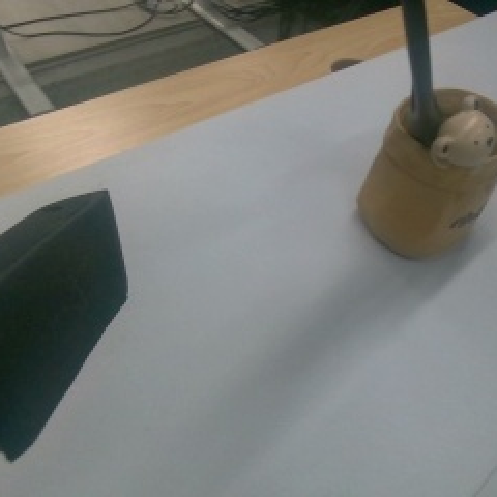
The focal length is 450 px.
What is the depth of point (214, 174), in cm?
31.5
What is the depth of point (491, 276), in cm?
29.0
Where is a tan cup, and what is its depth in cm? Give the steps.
Pixel: (421, 199)
Opposite edges: (382, 146), (488, 198)
Span in the image = sqrt((488 - 382)**2 + (198 - 146)**2) = 118 px
True span ~ 6.9 cm
Depth = focal length * true span / span in the image = 450 * 6.9 / 118 = 26.3 cm
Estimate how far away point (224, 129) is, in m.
0.347
